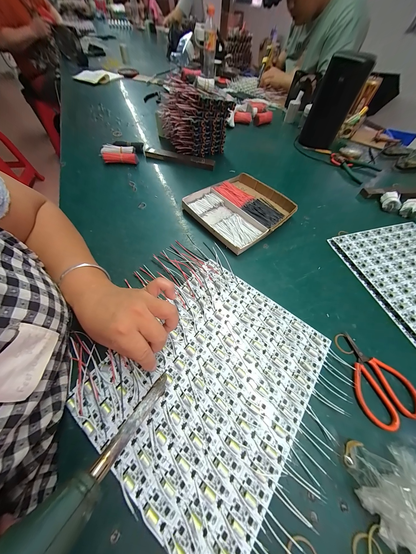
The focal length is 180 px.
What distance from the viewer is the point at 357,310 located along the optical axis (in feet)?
0.989

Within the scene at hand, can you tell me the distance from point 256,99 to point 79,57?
3.341 ft

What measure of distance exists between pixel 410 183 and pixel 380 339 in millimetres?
617

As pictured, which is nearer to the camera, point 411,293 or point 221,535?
point 221,535

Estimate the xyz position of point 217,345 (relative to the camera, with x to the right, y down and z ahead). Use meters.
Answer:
(0.014, 0.102, 0.258)

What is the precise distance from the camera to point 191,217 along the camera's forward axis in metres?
0.403

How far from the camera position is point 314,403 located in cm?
23.0

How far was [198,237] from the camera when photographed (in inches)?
14.70

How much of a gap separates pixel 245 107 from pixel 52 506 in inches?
40.76

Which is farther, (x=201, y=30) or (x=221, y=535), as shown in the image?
(x=201, y=30)

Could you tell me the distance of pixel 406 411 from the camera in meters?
0.228

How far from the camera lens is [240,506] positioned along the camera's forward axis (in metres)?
0.179

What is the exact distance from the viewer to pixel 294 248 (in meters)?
0.370

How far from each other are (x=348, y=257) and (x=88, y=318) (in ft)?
1.506

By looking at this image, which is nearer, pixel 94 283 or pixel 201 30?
pixel 94 283

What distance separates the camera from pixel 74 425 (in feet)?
0.666

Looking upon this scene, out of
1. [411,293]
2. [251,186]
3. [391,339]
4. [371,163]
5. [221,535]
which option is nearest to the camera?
[221,535]

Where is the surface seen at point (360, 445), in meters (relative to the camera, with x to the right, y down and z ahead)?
(0.176, 0.195, 0.202)

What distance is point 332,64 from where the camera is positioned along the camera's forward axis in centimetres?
46.2

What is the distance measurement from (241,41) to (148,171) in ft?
4.873

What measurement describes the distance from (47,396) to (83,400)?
0.045 meters

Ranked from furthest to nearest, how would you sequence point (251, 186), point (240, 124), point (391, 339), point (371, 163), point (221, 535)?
1. point (240, 124)
2. point (371, 163)
3. point (251, 186)
4. point (391, 339)
5. point (221, 535)

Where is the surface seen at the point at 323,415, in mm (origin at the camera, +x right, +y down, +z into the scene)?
(147, 177, 224)
